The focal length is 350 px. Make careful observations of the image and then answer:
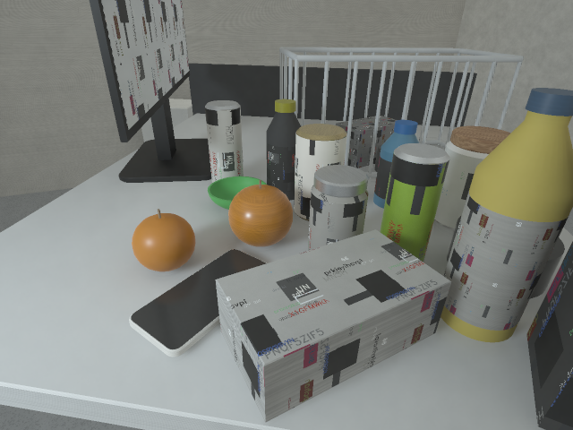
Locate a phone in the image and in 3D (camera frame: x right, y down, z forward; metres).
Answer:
(189,305), at (-0.091, 0.086, 0.328)

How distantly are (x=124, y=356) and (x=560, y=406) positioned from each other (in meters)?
0.32

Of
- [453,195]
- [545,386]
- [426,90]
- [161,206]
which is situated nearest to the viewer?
[545,386]

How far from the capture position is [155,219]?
1.193 feet

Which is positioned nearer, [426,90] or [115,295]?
[115,295]

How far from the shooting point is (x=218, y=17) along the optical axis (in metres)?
2.55

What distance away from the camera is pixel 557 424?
9.20 inches

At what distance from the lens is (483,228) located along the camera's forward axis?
0.27 metres

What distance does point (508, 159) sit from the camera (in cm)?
24.9

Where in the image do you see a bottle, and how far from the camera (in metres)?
(511, 220), 0.252 metres

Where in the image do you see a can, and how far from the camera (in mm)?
[225,139], 524 mm

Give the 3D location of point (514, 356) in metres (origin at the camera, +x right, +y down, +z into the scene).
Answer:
(0.192, 0.119, 0.293)

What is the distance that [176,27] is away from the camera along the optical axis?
2.349 ft

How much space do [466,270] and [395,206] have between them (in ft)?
0.31

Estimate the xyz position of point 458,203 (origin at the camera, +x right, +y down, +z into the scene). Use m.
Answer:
(0.221, -0.014, 0.447)

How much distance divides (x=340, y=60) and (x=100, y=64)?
2.49 meters

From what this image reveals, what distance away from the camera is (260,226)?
0.39m

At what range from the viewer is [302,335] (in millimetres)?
233

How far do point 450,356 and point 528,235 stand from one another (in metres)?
0.12

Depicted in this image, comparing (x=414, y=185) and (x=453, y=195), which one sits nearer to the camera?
(x=414, y=185)
